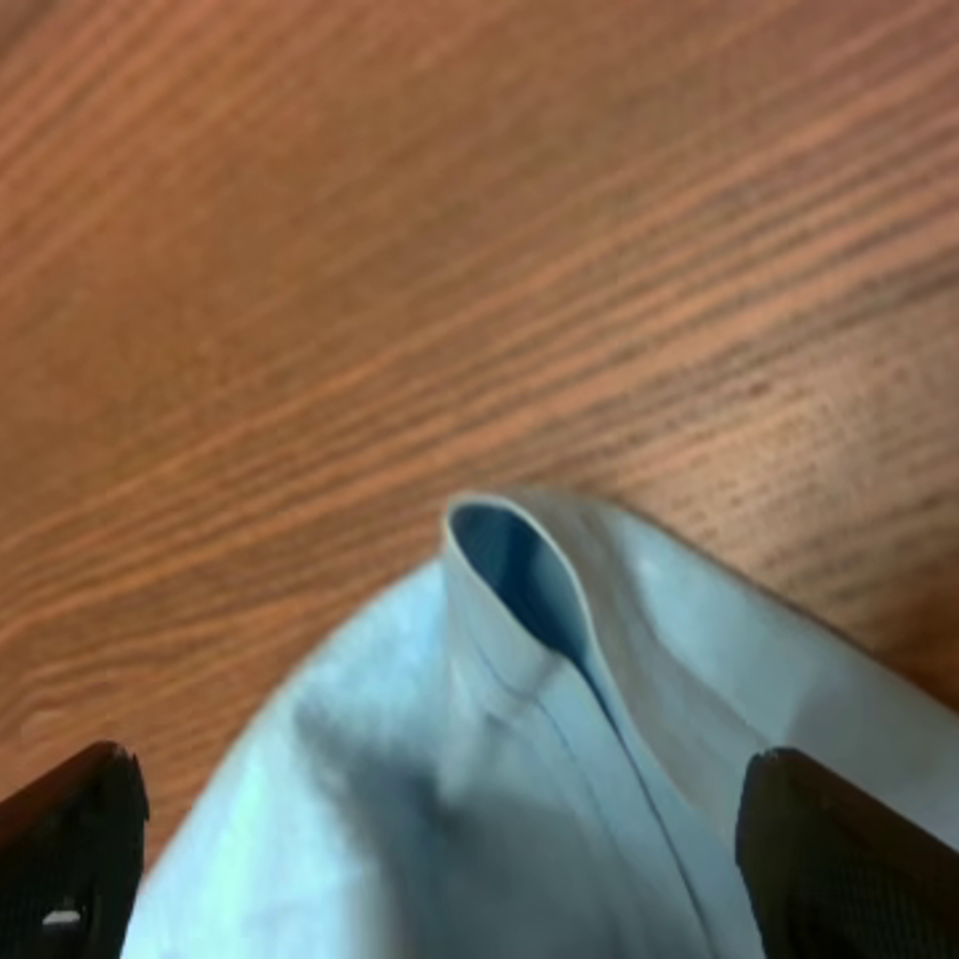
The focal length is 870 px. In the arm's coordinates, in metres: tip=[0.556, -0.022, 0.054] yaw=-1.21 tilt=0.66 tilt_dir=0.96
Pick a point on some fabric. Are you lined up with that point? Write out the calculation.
Fabric: at (467, 803)
Where the gripper would land if lowered vertically: (572, 717)
Gap right in the image ≈ -0.019 m
Gap up in the image ≈ -0.017 m
Image right, in the arm's axes = (cos(yaw), sin(yaw)) = (cos(-1.21), sin(-1.21)) = (0.353, -0.936)
Image up, in the arm's axes = (-sin(yaw), cos(yaw)) = (0.936, 0.353)
Move = gap right · image right + gap up · image up = -0.019 · (0.353, -0.936) + (-0.017) · (0.936, 0.353) = (-0.023, 0.012) m
Goal = tip + move = (0.556, -0.022) + (-0.023, 0.012) = (0.533, -0.010) m
Length of the move = √((-0.023)² + 0.012²) = 0.026 m
Lined up (within 0.02 m)? 0.026 ≥ 0.02, so no
